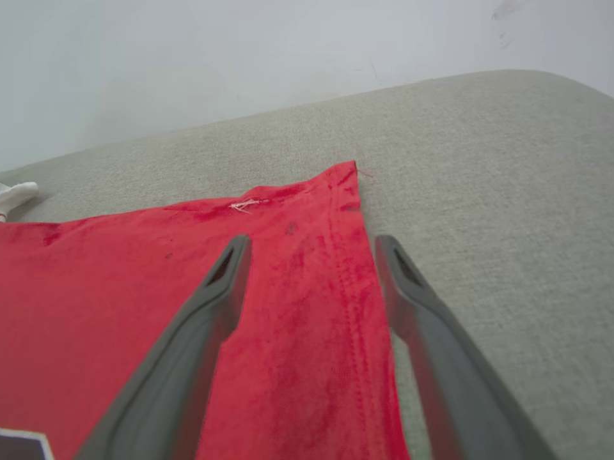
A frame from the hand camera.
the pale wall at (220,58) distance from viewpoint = 49 centimeters.
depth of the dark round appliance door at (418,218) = Not in the image.
